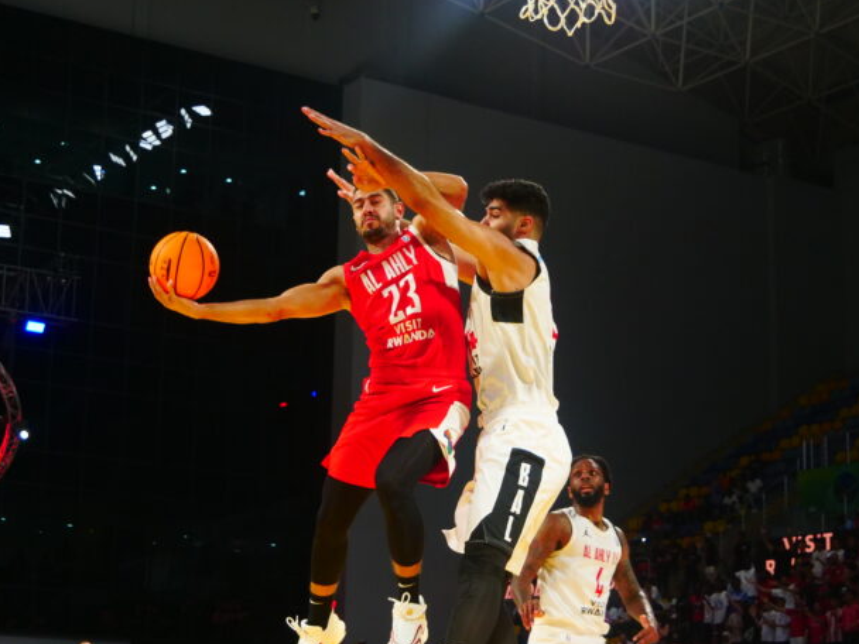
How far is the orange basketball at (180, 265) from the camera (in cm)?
662.5
